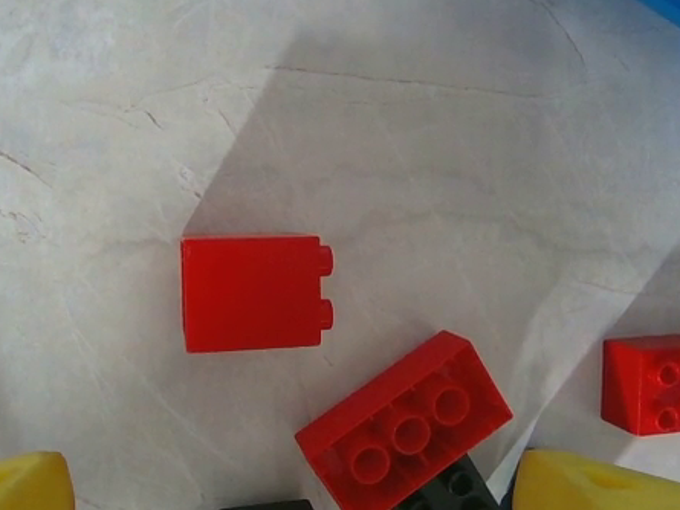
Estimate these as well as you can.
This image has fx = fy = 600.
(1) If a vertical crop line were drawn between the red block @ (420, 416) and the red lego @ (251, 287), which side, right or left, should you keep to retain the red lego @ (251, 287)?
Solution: left
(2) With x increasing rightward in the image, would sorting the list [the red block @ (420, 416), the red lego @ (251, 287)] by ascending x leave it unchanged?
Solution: no
